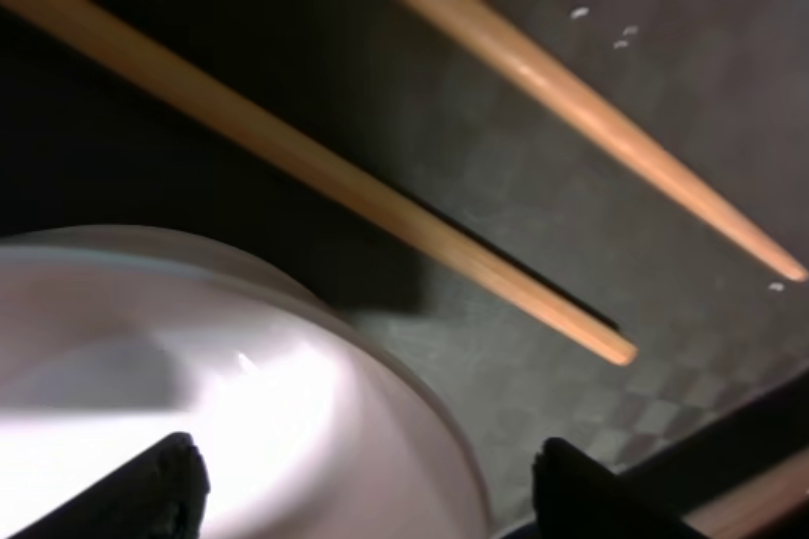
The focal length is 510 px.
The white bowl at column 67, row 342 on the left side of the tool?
yep
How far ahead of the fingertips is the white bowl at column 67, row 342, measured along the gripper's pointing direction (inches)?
About 0.4 in.
